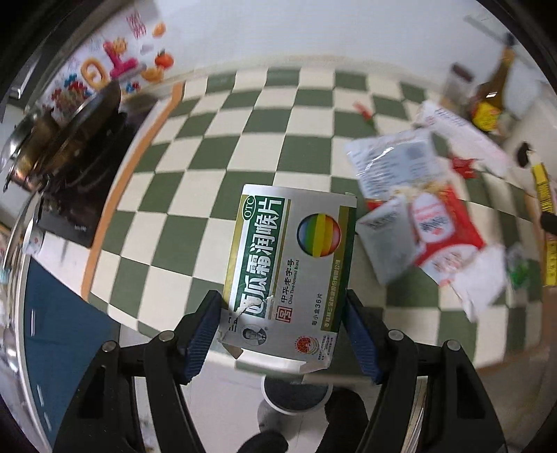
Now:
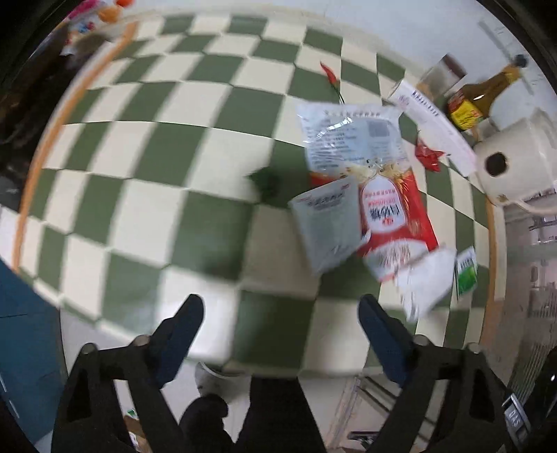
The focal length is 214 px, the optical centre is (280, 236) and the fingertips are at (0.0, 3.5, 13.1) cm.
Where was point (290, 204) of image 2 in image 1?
[354, 228]
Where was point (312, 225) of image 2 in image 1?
[373, 243]
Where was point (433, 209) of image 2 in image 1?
[476, 213]
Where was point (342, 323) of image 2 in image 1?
[410, 329]
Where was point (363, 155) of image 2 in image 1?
[407, 177]
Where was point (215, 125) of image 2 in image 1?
[278, 169]
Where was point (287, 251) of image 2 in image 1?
[357, 268]
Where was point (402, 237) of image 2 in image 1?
[453, 243]
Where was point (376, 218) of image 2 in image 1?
[427, 229]
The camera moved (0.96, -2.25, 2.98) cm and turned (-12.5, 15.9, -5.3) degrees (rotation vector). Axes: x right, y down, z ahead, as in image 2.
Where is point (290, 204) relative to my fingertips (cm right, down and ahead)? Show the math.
In image 1: (354, 228)
Lens distortion: small
Corrected for the turn = (354, 228) rotated by (12.5, -15.9, 5.3) degrees = (295, 186)
Parallax in y = 186 − 204 = -18 px
Pixels from centre = 186 − 236 = -50 px
Depth = (focal length × move down − pixels from centre × move ahead) / parallax = (214 × (-2.25) − (-50) × 2.98) / (-18) = (-481.5 − (-149)) / (-18) = -332.5 / (-18) = 18.5 cm
Right of the camera = (x − centre x) × depth / focal length = (290 − 280) × 18.5 / 214 = 0.9 cm
Down from the camera = (y − centre y) × depth / focal length = (204 − 236) × 18.5 / 214 = -2.8 cm
Offset = (right, down, depth) − fingertips = (0.9, -2.8, 18.5) − (0.0, 3.5, 13.1) = (0.9, -6.3, 5.4) cm
Between the fingers? no
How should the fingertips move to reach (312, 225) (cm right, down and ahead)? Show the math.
In image 1: (373, 243)
Lens distortion: too large to triangulate
Depth by eye ≈ 18.8 cm
Right of the camera = (x − centre x) × depth / focal length = (312 − 280) × 18.8 / 214 = 2.8 cm
Down from the camera = (y − centre y) × depth / focal length = (225 − 236) × 18.8 / 214 = -1.0 cm
Offset = (right, down, depth) − fingertips = (2.8, -1.0, 18.8) − (0.0, 3.5, 13.1) = (2.8, -4.5, 5.7) cm
Between the fingers? no
